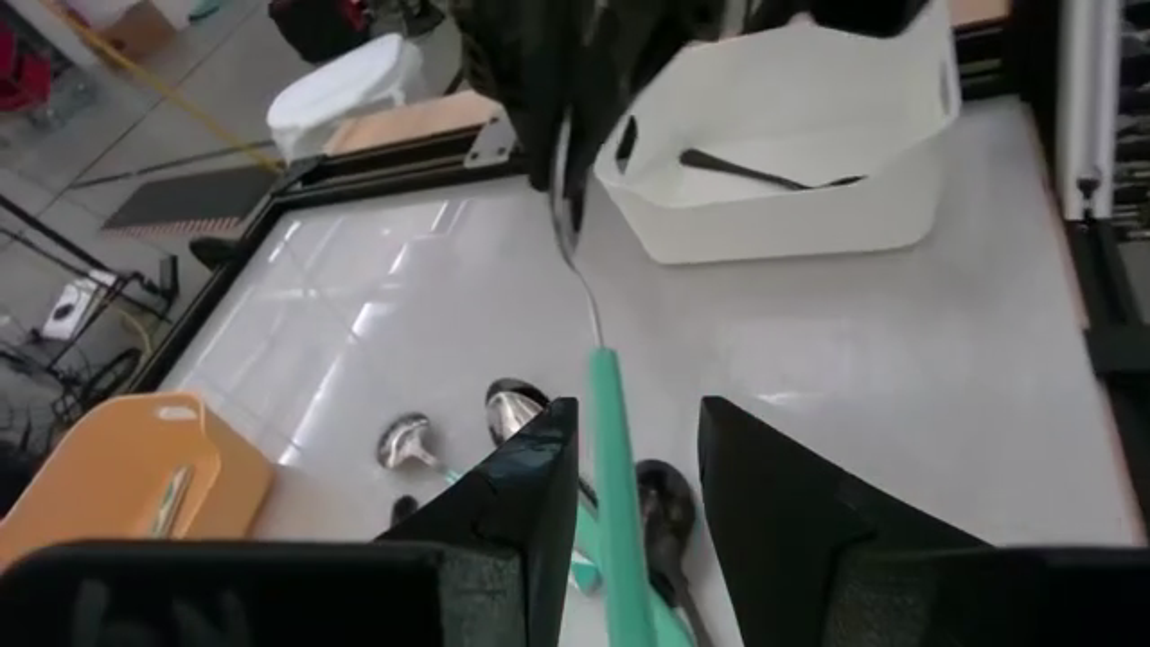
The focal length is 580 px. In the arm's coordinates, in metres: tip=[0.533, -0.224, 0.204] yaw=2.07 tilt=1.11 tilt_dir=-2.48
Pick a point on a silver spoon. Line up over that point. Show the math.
Silver spoon: pixel (401, 441)
Spot straight below the gripper: below the image
Error right in the image ≈ -0.205 m
Error up in the image ≈ 0.148 m
Image right, in the arm's axes = (cos(yaw), sin(yaw)) = (cos(2.07), sin(2.07)) = (-0.479, 0.878)
Image up, in the arm's axes = (-sin(yaw), cos(yaw)) = (-0.878, -0.479)
Move = error right · image right + error up · image up = -0.205 · (-0.479, 0.878) + 0.148 · (-0.878, -0.479) = (-0.032, -0.251) m
New position = tip + move = (0.533, -0.224) + (-0.032, -0.251) = (0.501, -0.475) m
Length of the move = √((-0.032)² + (-0.251)²) = 0.253 m
Lined up before moving (within 0.02 m)? 0.253 ≥ 0.02, so no
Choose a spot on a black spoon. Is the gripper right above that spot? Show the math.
Black spoon: pixel (665, 487)
Spot straight below the gripper: below the image
Error right in the image ≈ -0.028 m
Error up in the image ≈ 0.081 m
Image right, in the arm's axes = (cos(yaw), sin(yaw)) = (cos(2.07), sin(2.07)) = (-0.479, 0.878)
Image up, in the arm's axes = (-sin(yaw), cos(yaw)) = (-0.878, -0.479)
Move = error right · image right + error up · image up = -0.028 · (-0.479, 0.878) + 0.081 · (-0.878, -0.479) = (-0.058, -0.063) m
New position = tip + move = (0.533, -0.224) + (-0.058, -0.063) = (0.475, -0.287) m
Length of the move = √((-0.058)² + (-0.063)²) = 0.086 m
Lined up (within 0.02 m)? 0.086 ≥ 0.02, so no
